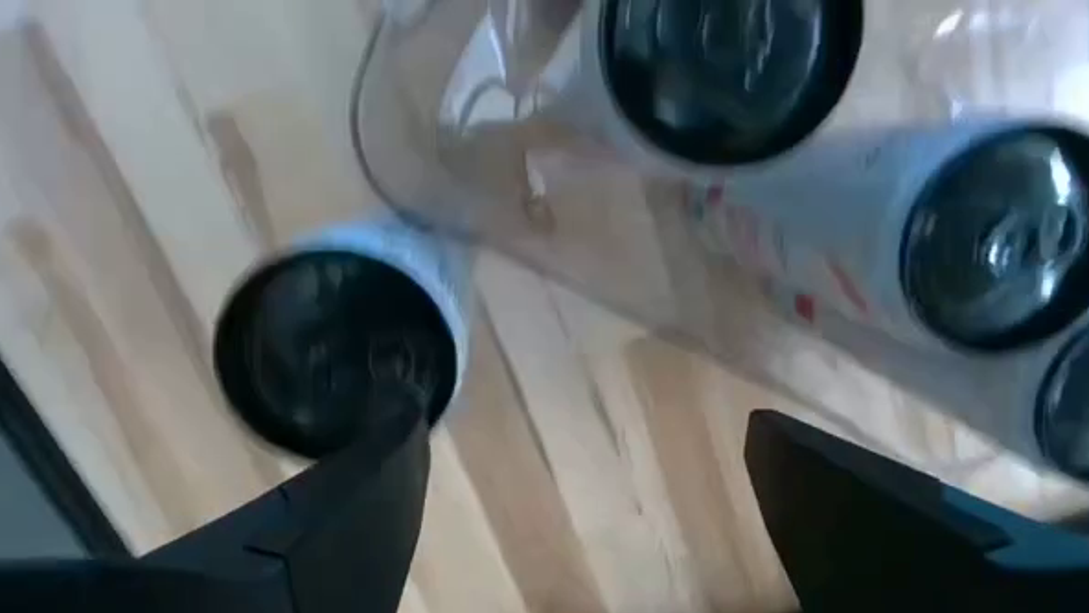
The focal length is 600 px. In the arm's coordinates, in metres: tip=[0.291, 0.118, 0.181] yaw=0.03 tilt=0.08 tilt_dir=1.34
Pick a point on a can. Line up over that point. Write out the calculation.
Can: pixel (939, 229)
Going straight down, the gripper lands at: (554, 262)
Offset right in the picture ~ 0.081 m
Offset up in the picture ~ 0.034 m
Picture right, in the arm's axes = (cos(yaw), sin(yaw)) = (cos(0.03), sin(0.03)) = (1.000, 0.030)
Picture up, in the arm's axes = (-sin(yaw), cos(yaw)) = (-0.030, 1.000)
Move = offset right * picture right + offset up * picture up = 0.081 * (1.000, 0.030) + 0.034 * (-0.030, 1.000) = (0.080, 0.036) m
New position = tip + move = (0.291, 0.118) + (0.080, 0.036) = (0.371, 0.154) m
Length of the move = sqrt(0.080**2 + 0.036**2) = 0.088 m
Lined up before moving (within 0.02 m)? 0.088 >= 0.02, so no
